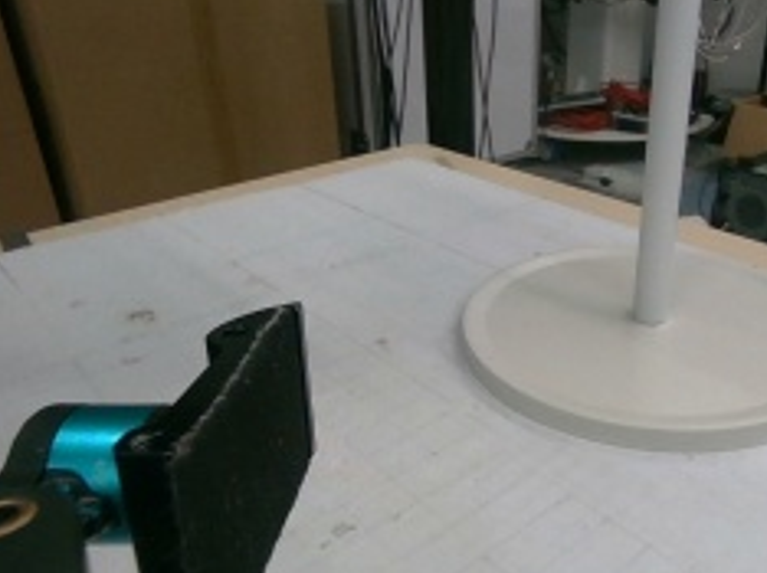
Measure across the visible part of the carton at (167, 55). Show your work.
Actual size ≈ 75.0 cm
Edges: (34, 73), (326, 35)
Size in pixels = √((326 − 34)² + (73 − 35)²) = 294 px
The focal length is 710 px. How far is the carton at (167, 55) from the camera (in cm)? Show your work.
Distance from the camera = focal length × actual size / size in pixels = 710 × 75.0 / 294 = 181.1 cm
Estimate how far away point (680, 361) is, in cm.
35.6
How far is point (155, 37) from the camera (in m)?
1.739
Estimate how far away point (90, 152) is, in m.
1.729
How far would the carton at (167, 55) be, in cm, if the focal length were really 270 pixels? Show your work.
Distance from the camera = focal length × actual size / size in pixels = 270 × 75.0 / 294 = 68.9 cm
